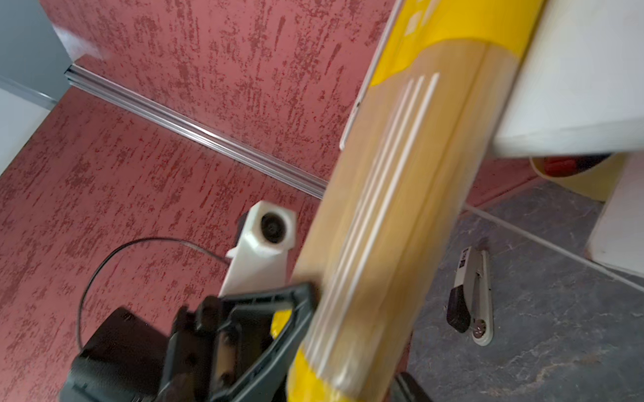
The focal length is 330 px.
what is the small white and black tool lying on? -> it's lying on a dark grey, marbled-looking surface.
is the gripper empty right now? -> no, it's holding a long tan and yellow object.
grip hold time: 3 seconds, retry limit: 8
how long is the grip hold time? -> 3 seconds
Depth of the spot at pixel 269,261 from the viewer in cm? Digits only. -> 23.5
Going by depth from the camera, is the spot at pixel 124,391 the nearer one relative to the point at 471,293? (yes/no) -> Yes
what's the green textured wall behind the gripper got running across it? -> the wall is actually reddish-pink, and it has a shiny metal strip running across it.
